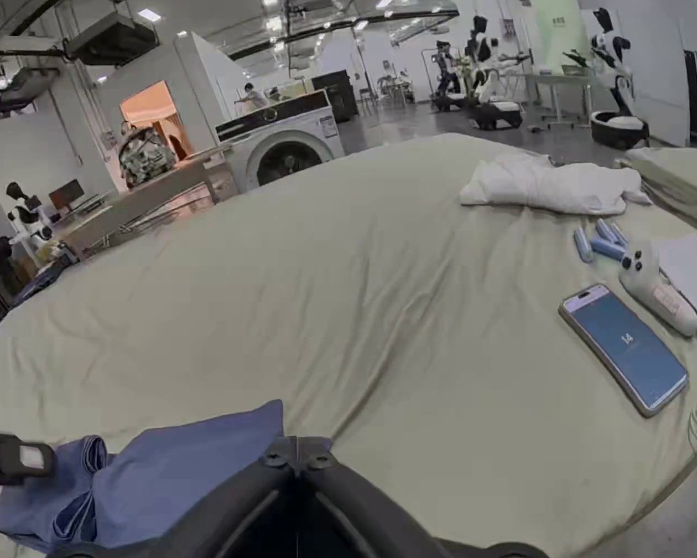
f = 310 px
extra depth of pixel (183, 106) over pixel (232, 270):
4581 mm
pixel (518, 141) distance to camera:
3097 mm
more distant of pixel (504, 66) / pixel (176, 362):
pixel (504, 66)
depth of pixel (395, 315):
351 mm
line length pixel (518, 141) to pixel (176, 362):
3885 mm
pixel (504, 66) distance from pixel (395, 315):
4530 mm
